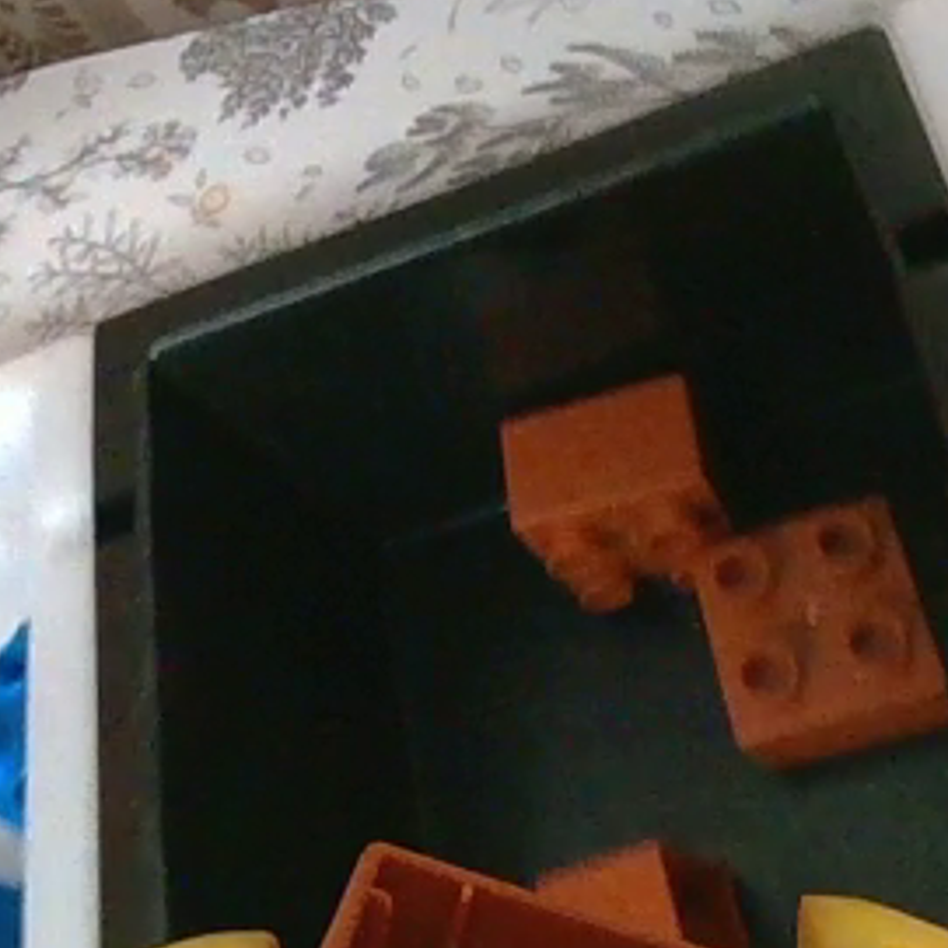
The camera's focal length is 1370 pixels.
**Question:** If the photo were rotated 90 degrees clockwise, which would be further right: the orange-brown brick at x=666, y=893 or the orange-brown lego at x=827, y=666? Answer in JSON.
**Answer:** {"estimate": "the orange-brown lego"}

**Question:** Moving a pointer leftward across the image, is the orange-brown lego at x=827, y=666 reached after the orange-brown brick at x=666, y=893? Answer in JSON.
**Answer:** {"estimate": "no"}

